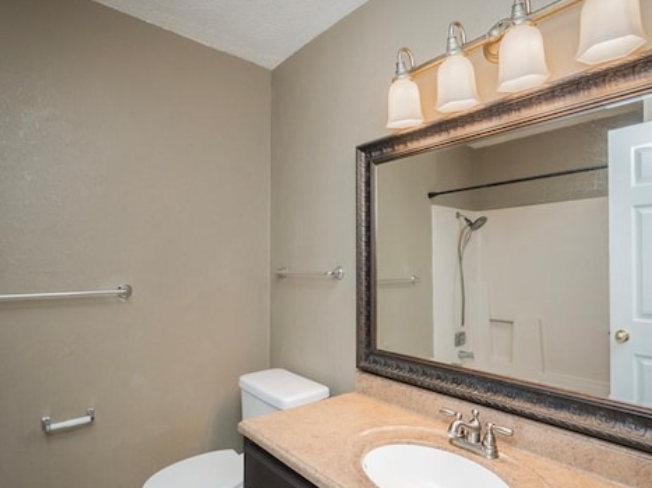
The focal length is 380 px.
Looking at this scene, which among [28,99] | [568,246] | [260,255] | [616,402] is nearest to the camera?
[616,402]

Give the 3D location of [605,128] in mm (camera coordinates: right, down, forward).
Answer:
(671, -273, 886)

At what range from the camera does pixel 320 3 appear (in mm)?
1640

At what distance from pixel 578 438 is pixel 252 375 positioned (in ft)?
4.48

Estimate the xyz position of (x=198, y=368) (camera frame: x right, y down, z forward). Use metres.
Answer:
(-0.61, 0.62, 1.87)

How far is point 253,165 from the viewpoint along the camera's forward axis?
210 centimetres

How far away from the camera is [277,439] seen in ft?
3.41

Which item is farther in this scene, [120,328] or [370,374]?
[120,328]

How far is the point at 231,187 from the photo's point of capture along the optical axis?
2024 mm

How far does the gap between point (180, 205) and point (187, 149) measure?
270 millimetres

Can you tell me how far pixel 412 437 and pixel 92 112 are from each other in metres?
1.76

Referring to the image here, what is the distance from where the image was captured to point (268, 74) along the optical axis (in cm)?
218

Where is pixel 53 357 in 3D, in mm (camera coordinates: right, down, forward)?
(-1065, 456, 1562)

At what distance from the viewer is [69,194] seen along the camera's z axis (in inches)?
64.0

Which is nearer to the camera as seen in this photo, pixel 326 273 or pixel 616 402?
pixel 616 402

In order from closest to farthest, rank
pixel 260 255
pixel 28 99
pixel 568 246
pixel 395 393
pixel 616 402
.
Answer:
pixel 616 402, pixel 568 246, pixel 395 393, pixel 28 99, pixel 260 255

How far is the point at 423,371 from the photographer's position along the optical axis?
4.05 ft

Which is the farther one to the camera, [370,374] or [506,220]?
[370,374]

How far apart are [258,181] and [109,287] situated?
88 centimetres

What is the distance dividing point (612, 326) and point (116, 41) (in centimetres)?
211

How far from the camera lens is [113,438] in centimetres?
166

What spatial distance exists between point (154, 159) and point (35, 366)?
37.9 inches

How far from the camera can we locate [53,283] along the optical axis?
158 cm
